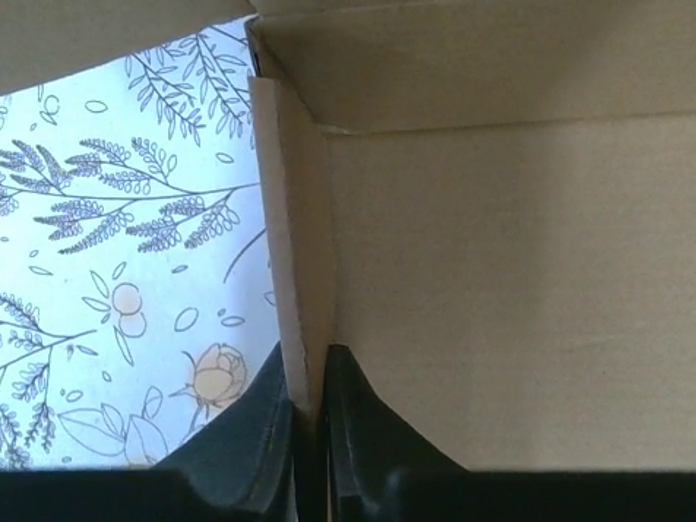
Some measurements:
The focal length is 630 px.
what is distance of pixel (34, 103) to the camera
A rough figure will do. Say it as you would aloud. twenty centimetres
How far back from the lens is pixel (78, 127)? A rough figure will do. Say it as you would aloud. twenty centimetres
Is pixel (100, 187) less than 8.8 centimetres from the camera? no
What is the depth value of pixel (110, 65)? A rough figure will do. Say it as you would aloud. nineteen centimetres
